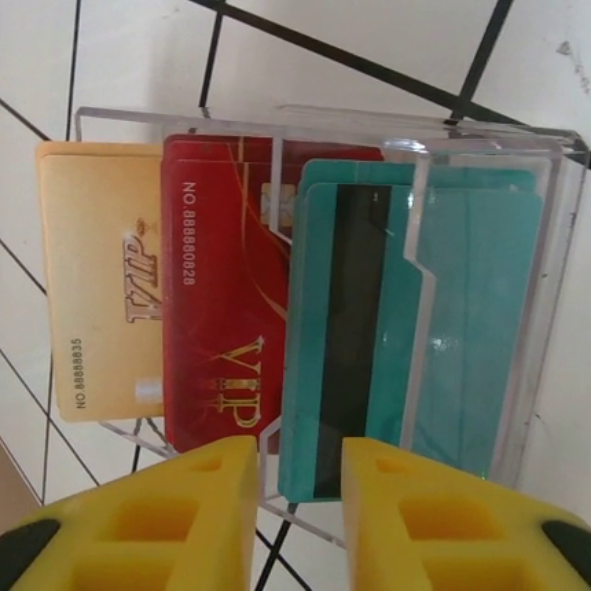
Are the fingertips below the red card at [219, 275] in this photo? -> yes
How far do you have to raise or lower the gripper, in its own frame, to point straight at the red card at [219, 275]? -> 0.9 cm up
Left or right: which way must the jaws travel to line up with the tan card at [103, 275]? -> left
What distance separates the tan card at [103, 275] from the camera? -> 15.2 cm
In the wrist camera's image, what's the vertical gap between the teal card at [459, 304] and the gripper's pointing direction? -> 0.9 cm up
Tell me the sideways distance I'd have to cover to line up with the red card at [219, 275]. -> 2.0 cm to the left
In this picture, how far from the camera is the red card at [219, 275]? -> 13.8 cm
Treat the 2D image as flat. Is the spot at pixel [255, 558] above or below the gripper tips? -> below
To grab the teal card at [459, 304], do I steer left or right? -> right
